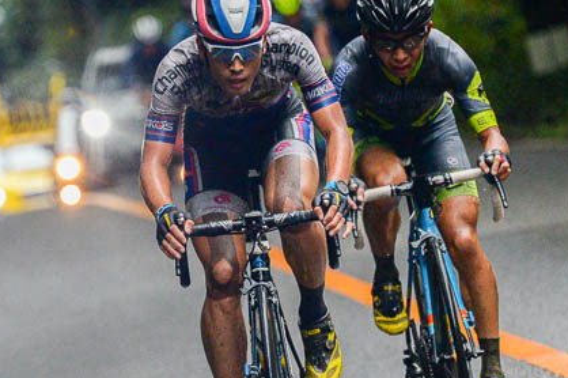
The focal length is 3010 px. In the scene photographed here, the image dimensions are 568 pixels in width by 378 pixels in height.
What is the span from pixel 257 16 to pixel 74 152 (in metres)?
39.1

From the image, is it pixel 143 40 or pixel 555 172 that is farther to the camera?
pixel 143 40

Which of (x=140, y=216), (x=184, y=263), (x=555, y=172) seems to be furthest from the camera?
(x=140, y=216)

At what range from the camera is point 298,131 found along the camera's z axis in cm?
1169

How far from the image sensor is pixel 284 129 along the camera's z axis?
11688 mm

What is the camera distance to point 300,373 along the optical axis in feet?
37.6

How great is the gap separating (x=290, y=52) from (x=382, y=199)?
68.2 inches

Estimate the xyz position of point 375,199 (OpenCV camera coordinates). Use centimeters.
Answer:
(36, 4, 1198)

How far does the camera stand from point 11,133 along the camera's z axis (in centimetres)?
5528

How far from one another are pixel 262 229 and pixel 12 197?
40331 mm

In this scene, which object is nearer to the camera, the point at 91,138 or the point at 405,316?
the point at 405,316

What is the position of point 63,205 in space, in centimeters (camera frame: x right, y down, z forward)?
(-336, 26, 4576)

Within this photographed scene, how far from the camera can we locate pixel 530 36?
4357 centimetres

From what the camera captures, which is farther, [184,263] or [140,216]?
[140,216]

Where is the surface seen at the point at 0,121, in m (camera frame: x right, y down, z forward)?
(-5.26, -1.25, 55.84)

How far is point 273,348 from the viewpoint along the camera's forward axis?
10.5 metres

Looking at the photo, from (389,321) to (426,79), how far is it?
1.34 metres

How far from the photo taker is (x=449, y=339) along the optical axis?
11475 millimetres

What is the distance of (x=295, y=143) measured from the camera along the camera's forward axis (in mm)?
11563

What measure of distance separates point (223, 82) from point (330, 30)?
1687cm

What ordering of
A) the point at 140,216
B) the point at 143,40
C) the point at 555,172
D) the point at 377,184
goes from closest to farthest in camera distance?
the point at 377,184 → the point at 555,172 → the point at 140,216 → the point at 143,40

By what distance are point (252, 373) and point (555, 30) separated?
32.6 meters

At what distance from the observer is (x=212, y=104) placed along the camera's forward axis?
11442mm
